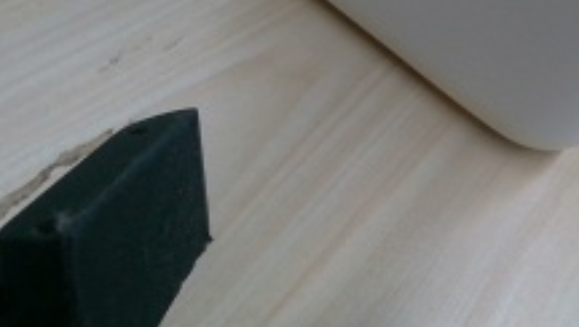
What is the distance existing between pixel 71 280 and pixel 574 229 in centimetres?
18.4

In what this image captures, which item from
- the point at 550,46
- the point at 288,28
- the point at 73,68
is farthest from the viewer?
the point at 288,28

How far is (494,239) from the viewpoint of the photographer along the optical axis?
19.4cm

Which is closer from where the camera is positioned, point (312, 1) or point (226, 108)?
point (226, 108)

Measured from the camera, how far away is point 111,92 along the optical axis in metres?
0.197

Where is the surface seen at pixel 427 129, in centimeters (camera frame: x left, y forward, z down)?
(-5.2, 21.2, -1.2)

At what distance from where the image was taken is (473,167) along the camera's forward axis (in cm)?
20.7

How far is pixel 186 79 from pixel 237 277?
0.232 feet

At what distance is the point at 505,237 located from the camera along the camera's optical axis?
0.642 feet

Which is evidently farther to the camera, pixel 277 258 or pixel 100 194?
pixel 277 258

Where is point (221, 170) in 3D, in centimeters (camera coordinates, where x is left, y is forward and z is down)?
(2.0, 19.0, 0.2)

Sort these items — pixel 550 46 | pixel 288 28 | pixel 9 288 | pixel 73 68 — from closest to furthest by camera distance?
1. pixel 9 288
2. pixel 550 46
3. pixel 73 68
4. pixel 288 28

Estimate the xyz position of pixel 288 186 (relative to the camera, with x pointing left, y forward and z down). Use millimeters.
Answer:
(0, 191, 7)

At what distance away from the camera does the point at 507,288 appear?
187 millimetres

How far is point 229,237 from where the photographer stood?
18.1 cm

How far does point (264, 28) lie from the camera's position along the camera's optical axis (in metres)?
0.222

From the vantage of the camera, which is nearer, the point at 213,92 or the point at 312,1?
the point at 213,92

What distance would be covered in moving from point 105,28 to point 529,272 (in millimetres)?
167

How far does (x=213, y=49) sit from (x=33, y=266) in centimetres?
15.2

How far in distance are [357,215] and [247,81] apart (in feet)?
0.201

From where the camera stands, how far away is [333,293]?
17.7cm

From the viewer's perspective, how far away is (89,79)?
0.650ft

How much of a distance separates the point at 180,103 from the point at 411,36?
8.5 centimetres
